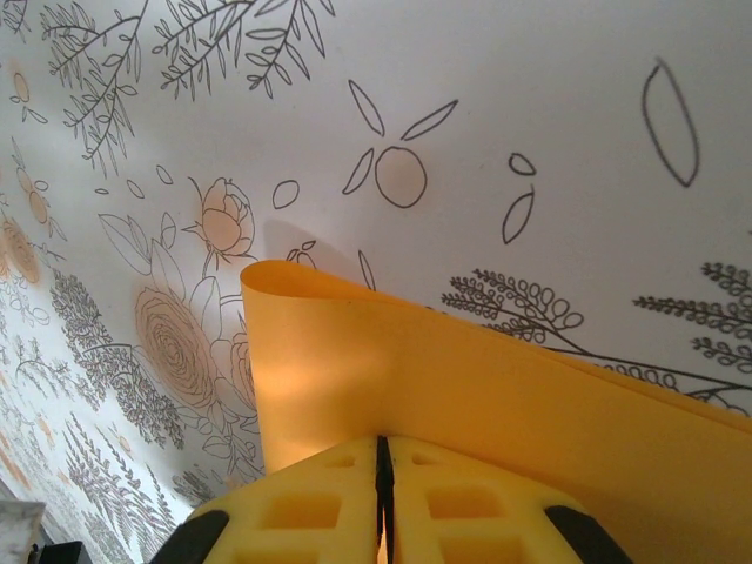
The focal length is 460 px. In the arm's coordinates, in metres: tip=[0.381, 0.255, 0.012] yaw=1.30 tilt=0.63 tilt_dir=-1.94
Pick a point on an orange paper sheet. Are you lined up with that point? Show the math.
Orange paper sheet: pixel (354, 361)
Where the gripper would land, going straight down: (387, 454)
Error right in the image: about -0.004 m
Error up in the image: about 0.023 m
Image right, in the arm's axes = (cos(yaw), sin(yaw)) = (cos(1.30), sin(1.30)) = (0.267, 0.964)
Image up, in the arm's axes = (-sin(yaw), cos(yaw)) = (-0.964, 0.267)
Move = error right * image right + error up * image up = -0.004 * (0.267, 0.964) + 0.023 * (-0.964, 0.267) = (-0.023, 0.002) m
Goal = tip + move = (0.381, 0.255) + (-0.023, 0.002) = (0.358, 0.257) m
Distance to move = sqrt((-0.023)^2 + 0.002^2) = 0.023 m
Lined up (within 0.02 m)? 0.023 >= 0.02, so no
